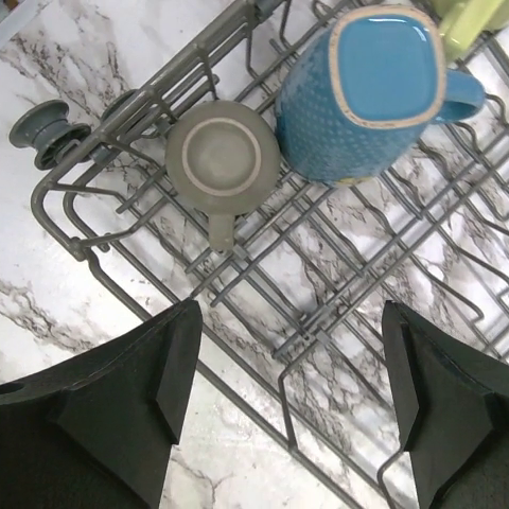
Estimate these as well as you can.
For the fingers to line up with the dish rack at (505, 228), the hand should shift 155mm to the right.
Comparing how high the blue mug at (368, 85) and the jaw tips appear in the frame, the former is higher.
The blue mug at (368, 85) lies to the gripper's right.
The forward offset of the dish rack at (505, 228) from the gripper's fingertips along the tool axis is 138mm.
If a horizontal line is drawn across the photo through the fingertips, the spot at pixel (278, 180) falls above it.
